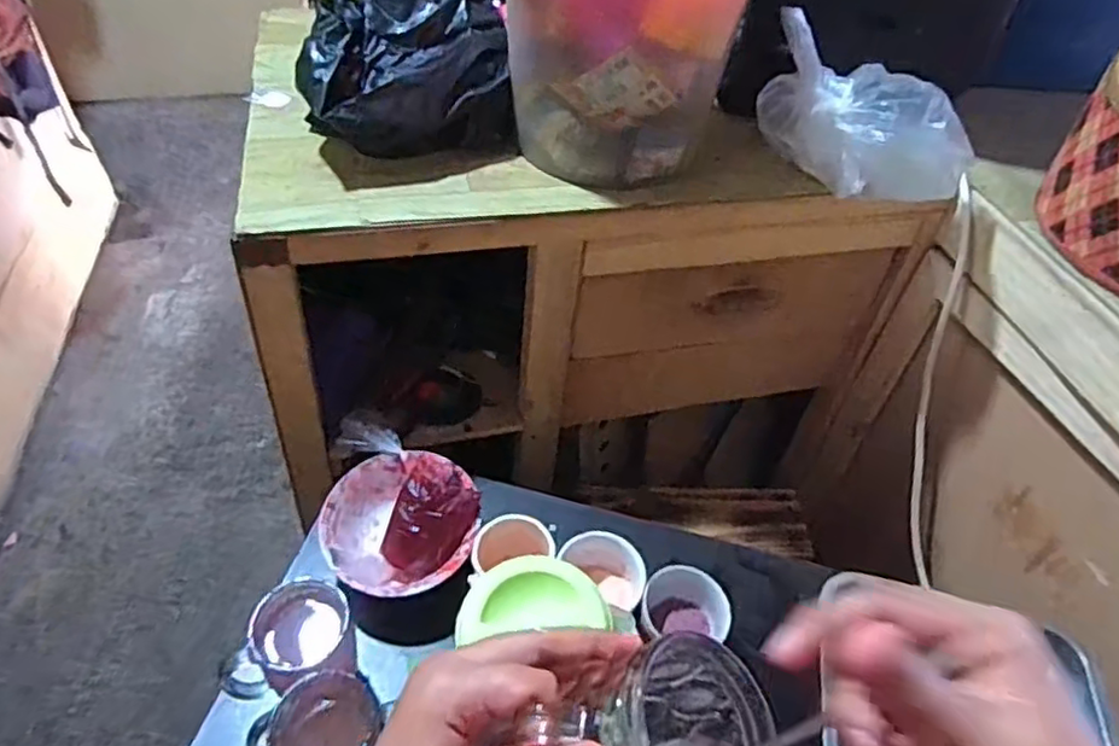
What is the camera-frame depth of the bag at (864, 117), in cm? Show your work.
Opposite edges: (767, 83), (958, 191)
Physical size across the view ≈ 22.6 cm
Size in the image = sqrt((958 - 767)^2 + (191 - 83)^2) = 219 px
Focal length ≈ 740 px
Depth = focal length * physical size / size in the image = 740 * 22.6 / 219 = 76.4 cm
